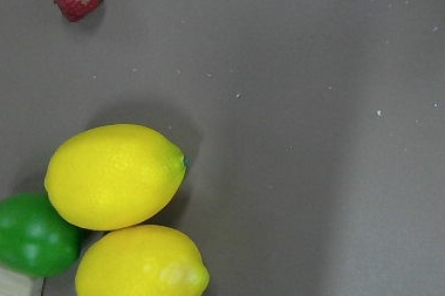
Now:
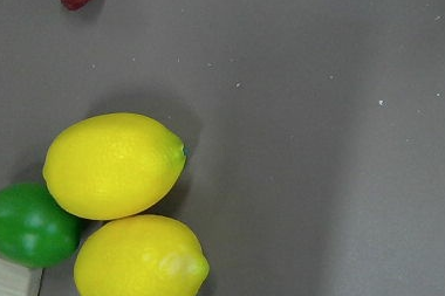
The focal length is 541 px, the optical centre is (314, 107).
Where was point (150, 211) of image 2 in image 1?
[151, 221]
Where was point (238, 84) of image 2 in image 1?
[238, 95]
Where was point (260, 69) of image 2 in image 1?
[260, 80]
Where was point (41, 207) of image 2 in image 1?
[43, 218]
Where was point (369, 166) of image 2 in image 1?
[368, 176]
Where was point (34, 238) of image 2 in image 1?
[35, 248]
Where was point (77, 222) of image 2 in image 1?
[79, 232]
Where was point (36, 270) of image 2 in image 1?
[38, 280]
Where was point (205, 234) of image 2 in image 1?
[205, 243]
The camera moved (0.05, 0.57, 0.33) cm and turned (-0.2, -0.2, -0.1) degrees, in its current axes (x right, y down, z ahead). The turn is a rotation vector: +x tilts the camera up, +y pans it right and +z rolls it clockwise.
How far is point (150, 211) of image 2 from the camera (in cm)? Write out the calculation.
Match in image 1: (151, 221)
Lens distortion: small
Corrected for the turn = (151, 221) rotated by (0.2, 0.2, 0.1) degrees = (153, 219)
Disparity in y = 219 - 211 = 8 px, too small to triangulate
Estimated depth ≈ 38.1 cm
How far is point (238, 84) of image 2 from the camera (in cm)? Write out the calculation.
Match in image 1: (238, 95)
Lens distortion: small
Corrected for the turn = (238, 95) rotated by (0.2, 0.2, 0.1) degrees = (240, 93)
Disparity in y = 93 - 84 = 9 px, too small to triangulate
Estimated depth ≈ 37.0 cm
